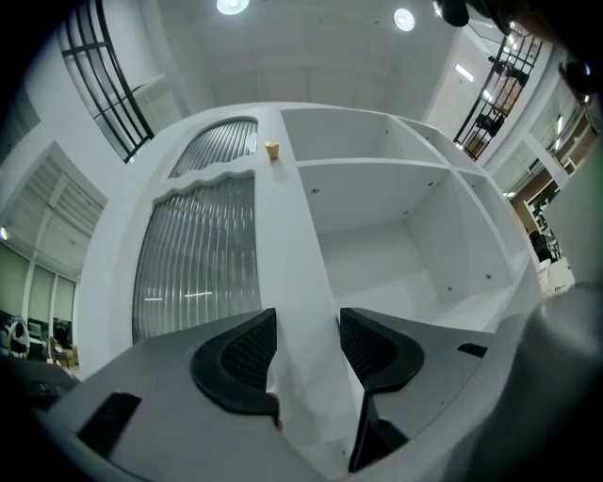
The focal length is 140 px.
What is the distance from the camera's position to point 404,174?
0.249 meters

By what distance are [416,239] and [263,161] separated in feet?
1.646

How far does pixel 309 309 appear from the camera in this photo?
9.8 cm

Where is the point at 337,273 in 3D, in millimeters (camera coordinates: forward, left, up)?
(364, -86, -89)

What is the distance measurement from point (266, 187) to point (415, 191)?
1.241 ft

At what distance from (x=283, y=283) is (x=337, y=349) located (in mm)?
64

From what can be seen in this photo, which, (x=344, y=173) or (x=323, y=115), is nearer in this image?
(x=344, y=173)

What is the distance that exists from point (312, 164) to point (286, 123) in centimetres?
30.7

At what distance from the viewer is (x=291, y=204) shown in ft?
0.414

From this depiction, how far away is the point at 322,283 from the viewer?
105mm

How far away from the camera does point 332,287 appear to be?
0.347 meters

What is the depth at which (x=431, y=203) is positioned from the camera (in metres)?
0.327

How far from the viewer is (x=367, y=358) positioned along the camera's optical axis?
58 millimetres

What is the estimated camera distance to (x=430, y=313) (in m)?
0.312

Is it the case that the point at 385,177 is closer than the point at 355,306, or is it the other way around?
the point at 385,177

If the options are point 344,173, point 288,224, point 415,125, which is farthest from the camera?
point 415,125

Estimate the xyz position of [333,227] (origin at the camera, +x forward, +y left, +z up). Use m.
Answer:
(0.388, -0.078, 0.035)

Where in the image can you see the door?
[192, 254]
